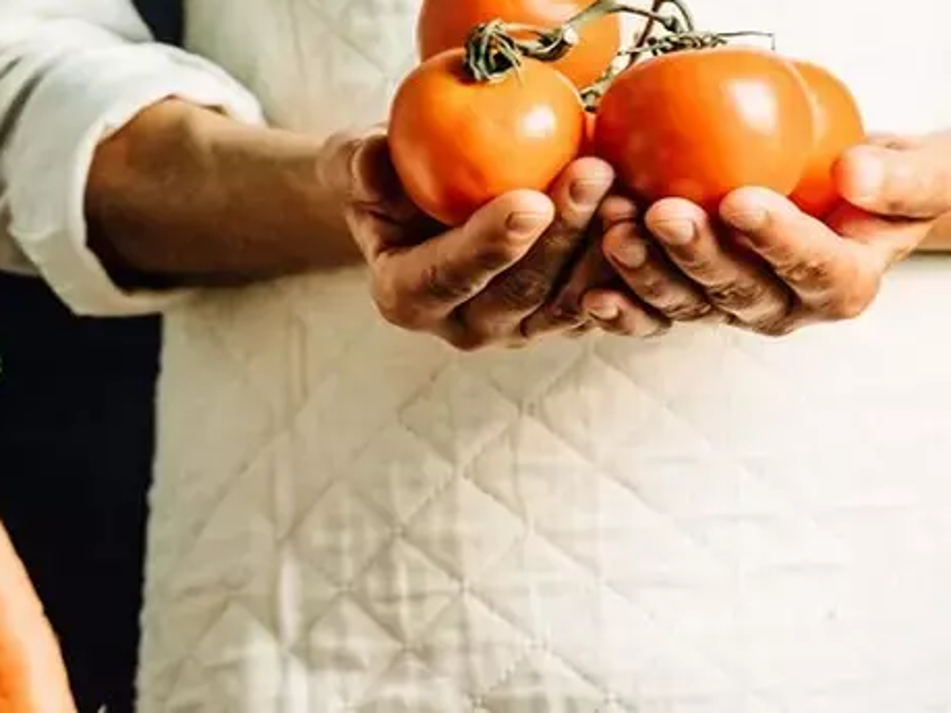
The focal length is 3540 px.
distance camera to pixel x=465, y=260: 123 cm
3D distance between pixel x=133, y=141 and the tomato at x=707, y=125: 32 cm
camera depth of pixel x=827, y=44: 141 cm
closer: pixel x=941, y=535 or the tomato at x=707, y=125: the tomato at x=707, y=125
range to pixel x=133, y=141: 147 cm
